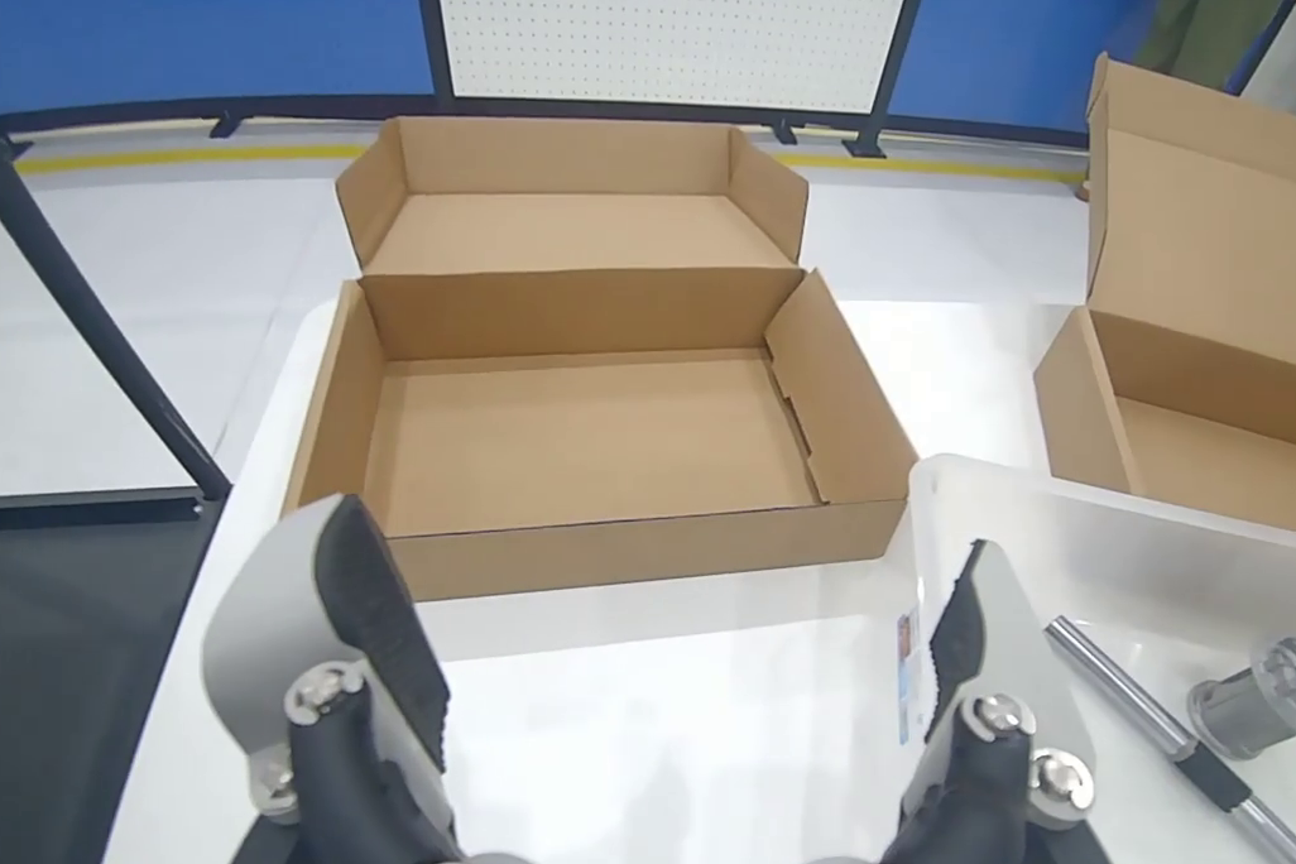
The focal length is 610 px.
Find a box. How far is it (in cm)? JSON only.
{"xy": [582, 366], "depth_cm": 47.3}
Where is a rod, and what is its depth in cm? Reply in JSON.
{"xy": [1200, 764], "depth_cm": 29.3}
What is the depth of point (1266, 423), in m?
0.462
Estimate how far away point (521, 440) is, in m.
0.427
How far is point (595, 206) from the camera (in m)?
0.563
